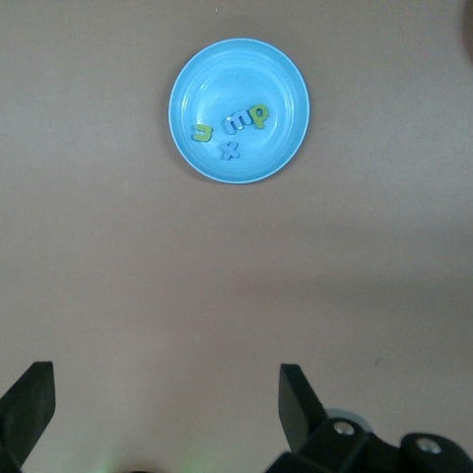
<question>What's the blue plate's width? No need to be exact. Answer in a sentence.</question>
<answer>The real-world width of the blue plate is close to 20 cm.</answer>
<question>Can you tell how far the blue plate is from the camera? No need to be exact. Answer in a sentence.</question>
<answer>Looking through the camera, the blue plate is about 55 cm away.</answer>
